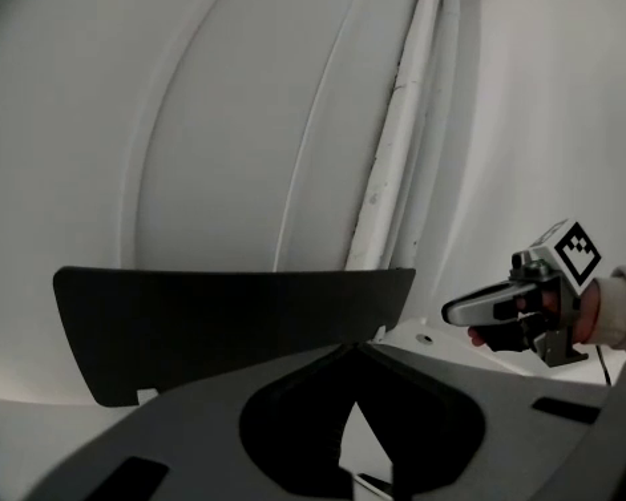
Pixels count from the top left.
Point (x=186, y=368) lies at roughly 266 mm from the camera.
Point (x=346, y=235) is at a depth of 558 mm.
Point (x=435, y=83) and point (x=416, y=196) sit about 452 mm from each other.
